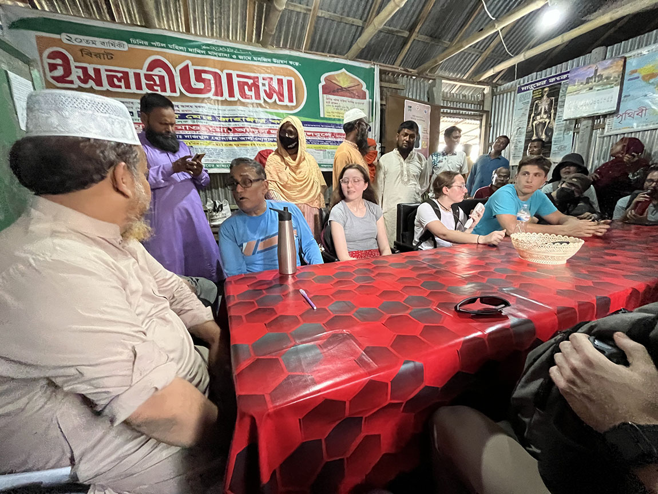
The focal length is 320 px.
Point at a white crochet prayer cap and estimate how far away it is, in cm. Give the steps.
Pixel: (78, 117)
Edges: (27, 107), (134, 125)
Apparent size = √((134 − 27)² + (125 − 107)²) = 109 px
True size ≈ 22.6 cm
Distance = focal length × true size ÷ apparent size = 320 × 22.6 ÷ 109 = 66.3 cm
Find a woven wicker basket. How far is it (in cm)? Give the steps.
Pixel: (545, 247)
Edges: (512, 244), (579, 249)
Apparent size = √((579 − 512)² + (249 − 244)²) = 67 px
True size ≈ 23.5 cm
Distance = focal length × true size ÷ apparent size = 320 × 23.5 ÷ 67 = 112.2 cm
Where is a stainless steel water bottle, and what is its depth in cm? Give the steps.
Pixel: (286, 243)
Edges: (284, 208), (288, 274)
Apparent size = √((288 − 284)² + (274 − 208)²) = 66 px
True size ≈ 22.4 cm
Distance = focal length × true size ÷ apparent size = 320 × 22.4 ÷ 66 = 108.6 cm
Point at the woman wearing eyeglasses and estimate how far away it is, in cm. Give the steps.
Pixel: (297, 173)
Edges: (281, 122), (316, 237)
Apparent size = √((316 − 281)² + (237 − 122)²) = 120 px
True size ≈ 92.6 cm
Distance = focal length × true size ÷ apparent size = 320 × 92.6 ÷ 120 = 246.9 cm
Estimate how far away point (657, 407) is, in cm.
50.0
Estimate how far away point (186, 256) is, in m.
1.80
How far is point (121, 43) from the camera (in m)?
2.20
